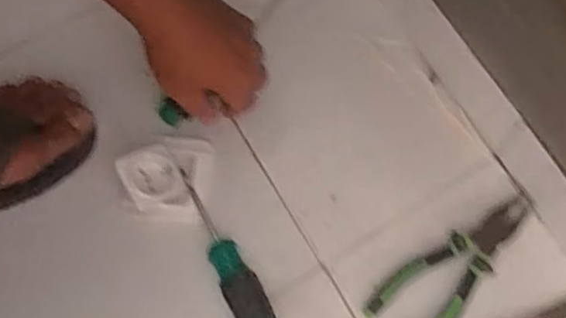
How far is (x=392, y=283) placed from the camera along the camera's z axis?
51.9 cm

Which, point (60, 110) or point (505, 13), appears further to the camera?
point (60, 110)

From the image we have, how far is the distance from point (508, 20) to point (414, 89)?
174 millimetres

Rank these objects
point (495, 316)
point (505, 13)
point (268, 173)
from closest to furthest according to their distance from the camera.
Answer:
point (505, 13)
point (495, 316)
point (268, 173)

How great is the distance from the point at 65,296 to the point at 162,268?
91 millimetres

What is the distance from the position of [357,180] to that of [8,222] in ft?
1.075

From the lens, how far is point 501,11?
396 mm

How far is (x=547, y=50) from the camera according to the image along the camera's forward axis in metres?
0.375

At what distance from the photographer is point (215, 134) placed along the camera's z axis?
0.579 m

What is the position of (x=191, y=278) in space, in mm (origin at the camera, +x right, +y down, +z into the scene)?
(-81, 107, 555)

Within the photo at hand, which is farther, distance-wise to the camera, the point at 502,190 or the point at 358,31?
the point at 358,31

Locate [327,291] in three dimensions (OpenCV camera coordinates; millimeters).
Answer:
(40, 117, 535)

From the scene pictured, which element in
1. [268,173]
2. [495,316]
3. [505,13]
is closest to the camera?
[505,13]

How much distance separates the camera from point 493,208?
1.713 ft

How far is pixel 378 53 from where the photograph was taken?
22.78 inches

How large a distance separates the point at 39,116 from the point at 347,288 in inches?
12.88

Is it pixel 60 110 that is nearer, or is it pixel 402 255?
pixel 402 255

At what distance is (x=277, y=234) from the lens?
1.822 feet

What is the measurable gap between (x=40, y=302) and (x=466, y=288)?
381 millimetres

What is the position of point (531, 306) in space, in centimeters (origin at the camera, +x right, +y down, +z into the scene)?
(21.7, 13.0, 50.7)

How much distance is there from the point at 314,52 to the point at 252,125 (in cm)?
9.6

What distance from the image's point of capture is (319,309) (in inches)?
20.96

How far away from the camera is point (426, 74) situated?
56.4 centimetres
